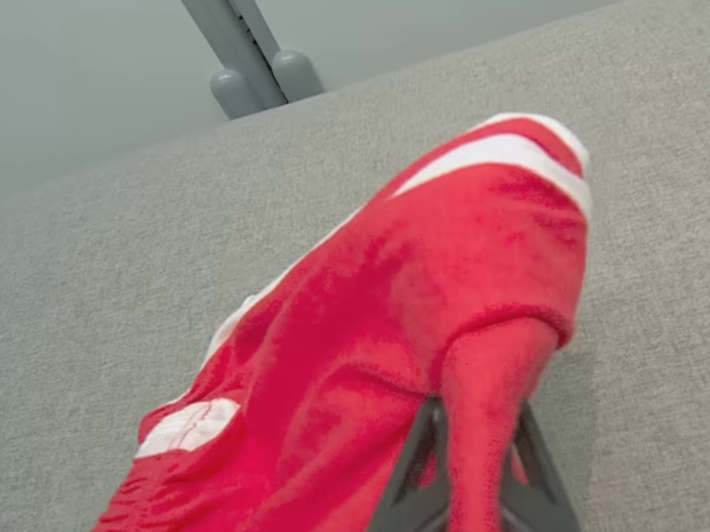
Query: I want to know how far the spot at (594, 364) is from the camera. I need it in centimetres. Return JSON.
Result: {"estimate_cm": 18.2}
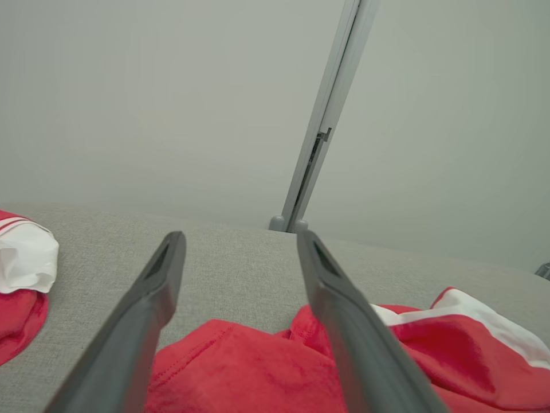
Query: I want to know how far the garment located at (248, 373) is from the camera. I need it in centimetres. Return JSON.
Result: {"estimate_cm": 19.7}
